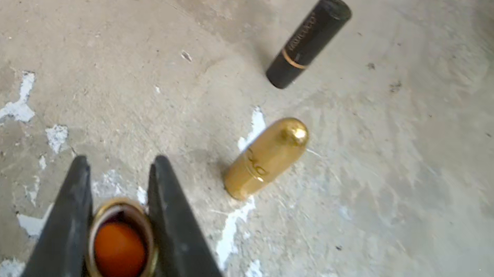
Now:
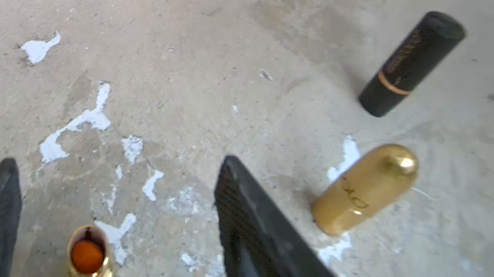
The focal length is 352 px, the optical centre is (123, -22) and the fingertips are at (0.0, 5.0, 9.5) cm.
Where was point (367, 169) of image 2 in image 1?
[267, 141]
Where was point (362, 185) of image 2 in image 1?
[263, 155]
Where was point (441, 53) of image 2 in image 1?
[332, 32]
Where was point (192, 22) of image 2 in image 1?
[118, 7]
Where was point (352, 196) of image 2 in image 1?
[255, 165]
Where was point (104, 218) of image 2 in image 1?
[26, 210]
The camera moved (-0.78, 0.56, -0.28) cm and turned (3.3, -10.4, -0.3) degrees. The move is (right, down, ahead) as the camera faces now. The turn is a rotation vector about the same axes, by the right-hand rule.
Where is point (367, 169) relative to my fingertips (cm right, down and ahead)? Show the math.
Match in image 1: (267, 141)
Lens distortion: small
Corrected for the turn = (267, 141) rotated by (-3.3, 10.4, 0.3) degrees = (354, 186)
Disparity in y = 186 - 169 = 17 px
Pixels from centre = 186 - (-22) = 208 px
Depth = (focal length · move down - pixels from centre · move ahead) / disparity = (352 · 0.56 - 208 · (-0.28)) / 17 = (197.12 - (-58.24)) / 17 = 255.36 / 17 = 15.0 cm
Right of the camera ≈ 10.4 cm
Down from the camera ≈ 7.6 cm
From the fingertips = (right, down, depth) - fingertips = (10.4, 7.6, 15.0) - (0.0, 5.0, 9.5) = (10.4, 2.6, 5.5) cm
If I closed now, would that point be between the fingertips? no
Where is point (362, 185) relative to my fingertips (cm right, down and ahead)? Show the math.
Match in image 1: (263, 155)
Lens distortion: small
Corrected for the turn = (263, 155) rotated by (-3.3, 10.4, 0.3) degrees = (349, 201)
Disparity in y = 201 - 185 = 16 px
Pixels from centre = 201 - (-22) = 223 px
Depth = (focal length · move down - pixels from centre · move ahead) / disparity = (352 · 0.56 - 223 · (-0.28)) / 16 = (197.12 - (-62.44)) / 16 = 259.56 / 16 = 16.2 cm
Right of the camera ≈ 11.0 cm
Down from the camera ≈ 9.0 cm
From the fingertips = (right, down, depth) - fingertips = (11.0, 9.0, 16.2) - (0.0, 5.0, 9.5) = (11.0, 4.0, 6.7) cm
If I closed now, would that point be between the fingertips? no
